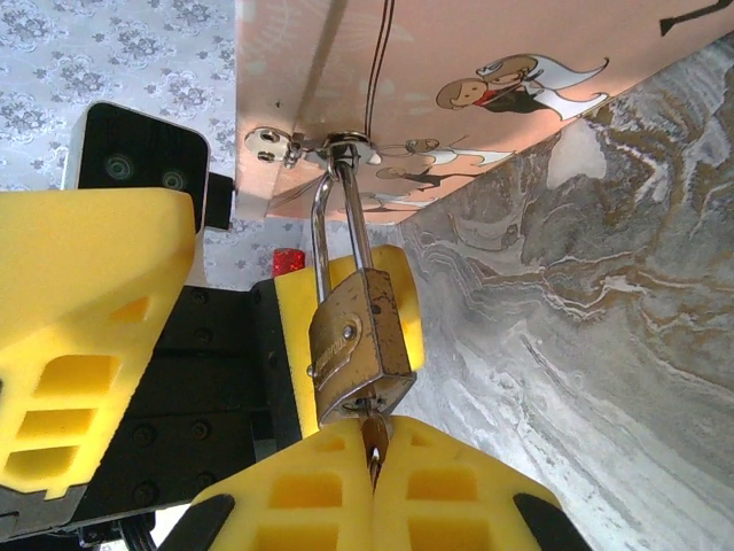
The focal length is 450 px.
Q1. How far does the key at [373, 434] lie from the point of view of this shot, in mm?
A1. Roughly 84 millimetres.

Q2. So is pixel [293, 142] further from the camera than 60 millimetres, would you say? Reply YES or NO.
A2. YES

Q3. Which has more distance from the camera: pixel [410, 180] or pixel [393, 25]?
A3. Farther: pixel [410, 180]

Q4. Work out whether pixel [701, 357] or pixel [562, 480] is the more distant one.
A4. Pixel [562, 480] is the more distant one.

